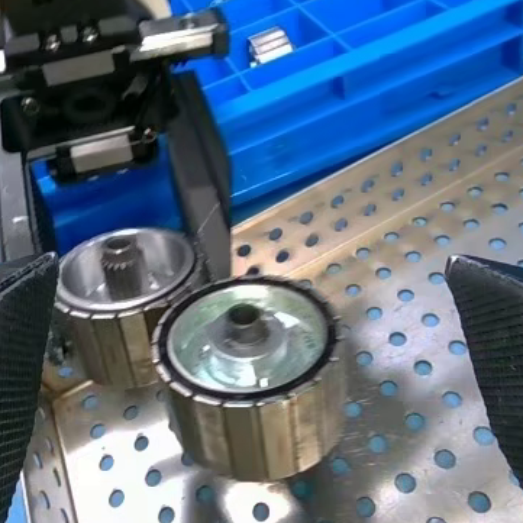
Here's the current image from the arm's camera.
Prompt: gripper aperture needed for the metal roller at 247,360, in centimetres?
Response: 4 cm

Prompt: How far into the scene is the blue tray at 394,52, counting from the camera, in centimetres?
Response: 25 cm

